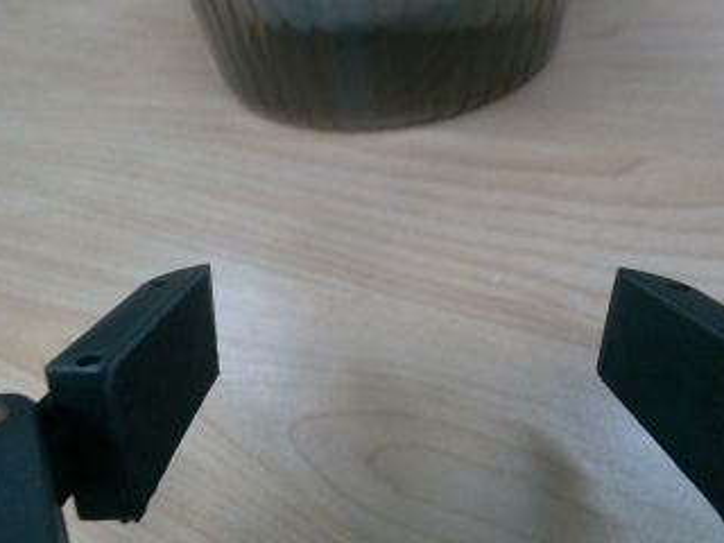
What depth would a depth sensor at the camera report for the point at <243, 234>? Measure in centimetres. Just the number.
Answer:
17.4
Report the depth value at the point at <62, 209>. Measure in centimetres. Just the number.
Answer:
19.8
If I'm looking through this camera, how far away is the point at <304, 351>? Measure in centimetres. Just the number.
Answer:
14.0
